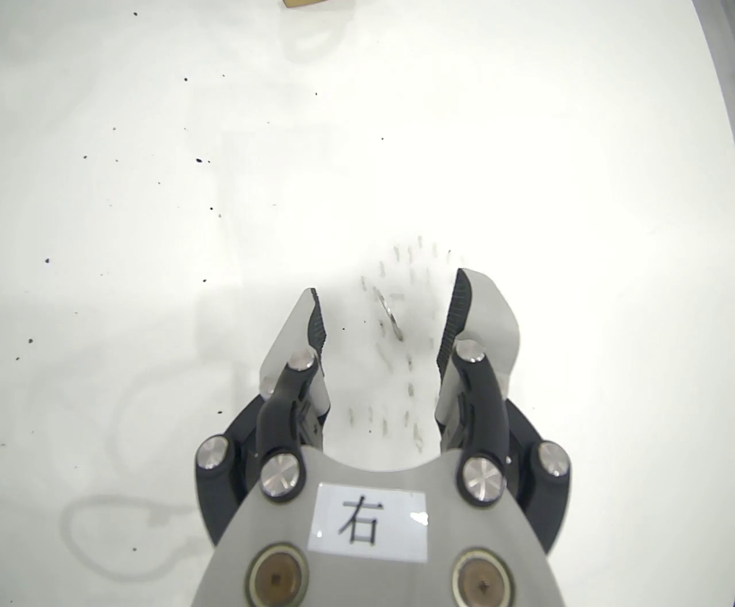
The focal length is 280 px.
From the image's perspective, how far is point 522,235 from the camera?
0.16 m

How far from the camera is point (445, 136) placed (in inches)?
6.03

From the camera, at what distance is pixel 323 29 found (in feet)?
0.48

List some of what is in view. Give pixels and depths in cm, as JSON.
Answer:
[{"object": "small silver key", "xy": [389, 314], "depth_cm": 14.3}]

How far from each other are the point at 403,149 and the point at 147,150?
136 mm

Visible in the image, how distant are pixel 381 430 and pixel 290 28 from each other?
0.741 feet

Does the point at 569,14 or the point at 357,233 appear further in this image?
the point at 569,14

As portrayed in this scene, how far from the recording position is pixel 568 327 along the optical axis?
15.8 cm

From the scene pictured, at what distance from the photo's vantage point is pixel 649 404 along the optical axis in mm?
168

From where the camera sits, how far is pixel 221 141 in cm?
13.8

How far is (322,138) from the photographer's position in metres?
0.14

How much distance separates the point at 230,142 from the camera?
0.456 feet

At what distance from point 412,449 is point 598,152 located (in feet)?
0.70

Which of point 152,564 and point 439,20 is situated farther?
point 439,20

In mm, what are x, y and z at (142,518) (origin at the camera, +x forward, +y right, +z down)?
(128, -121, 121)

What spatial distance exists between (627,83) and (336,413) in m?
0.29

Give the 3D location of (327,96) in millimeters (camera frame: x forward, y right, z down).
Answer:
(146, -24, -106)

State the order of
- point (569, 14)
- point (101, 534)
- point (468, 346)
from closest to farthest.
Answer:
point (468, 346) < point (101, 534) < point (569, 14)
